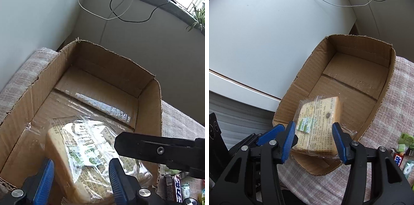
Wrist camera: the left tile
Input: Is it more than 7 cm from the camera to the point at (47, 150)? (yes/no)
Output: Yes
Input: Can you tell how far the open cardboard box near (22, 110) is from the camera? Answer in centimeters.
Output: Around 16.8 cm
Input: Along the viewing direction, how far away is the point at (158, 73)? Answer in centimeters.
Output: Around 74.0 cm
